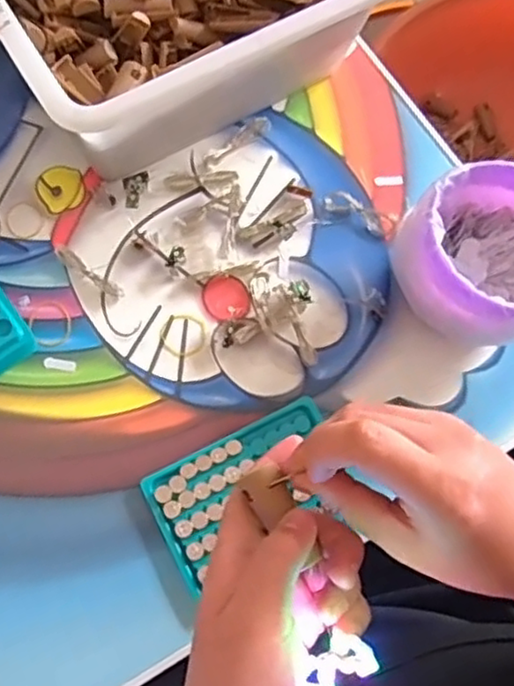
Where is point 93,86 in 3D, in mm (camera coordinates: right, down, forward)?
(-118, -185, 465)

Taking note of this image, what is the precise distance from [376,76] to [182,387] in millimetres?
320

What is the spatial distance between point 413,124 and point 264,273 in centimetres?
19.3

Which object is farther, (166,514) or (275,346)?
(275,346)

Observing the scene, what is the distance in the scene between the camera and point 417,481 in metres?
0.265

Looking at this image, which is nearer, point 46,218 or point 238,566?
point 238,566

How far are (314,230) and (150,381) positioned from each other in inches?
6.89

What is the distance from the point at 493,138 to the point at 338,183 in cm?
50.9

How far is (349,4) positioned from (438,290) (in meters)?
0.216

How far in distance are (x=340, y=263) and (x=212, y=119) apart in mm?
156

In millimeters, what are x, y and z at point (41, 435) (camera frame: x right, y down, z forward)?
(-149, 64, 449)

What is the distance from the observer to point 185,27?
19.10 inches

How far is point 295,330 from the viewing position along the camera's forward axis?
486mm

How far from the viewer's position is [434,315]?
0.466 meters

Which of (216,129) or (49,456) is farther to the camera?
(216,129)

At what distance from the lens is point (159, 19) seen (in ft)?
1.579

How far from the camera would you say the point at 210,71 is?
0.453 metres

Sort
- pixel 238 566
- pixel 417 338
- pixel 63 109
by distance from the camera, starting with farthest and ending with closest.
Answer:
pixel 417 338 → pixel 63 109 → pixel 238 566

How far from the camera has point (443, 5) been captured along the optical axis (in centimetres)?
88.2

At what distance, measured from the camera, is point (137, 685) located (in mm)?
414

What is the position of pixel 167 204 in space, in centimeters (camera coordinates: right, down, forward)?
(-7.1, -10.8, 51.2)

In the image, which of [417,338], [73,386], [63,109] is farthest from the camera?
[417,338]

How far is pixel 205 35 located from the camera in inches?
19.36
